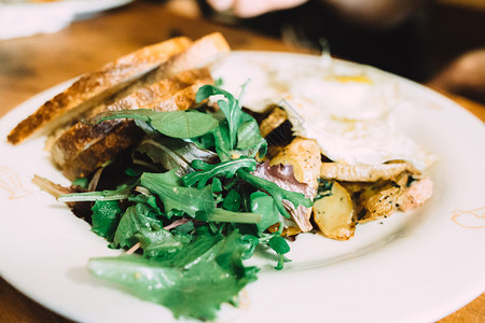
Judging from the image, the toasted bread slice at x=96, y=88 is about one hundred seven millimetres long.
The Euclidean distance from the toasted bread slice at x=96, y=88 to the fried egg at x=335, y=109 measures one hundred forty millimetres.
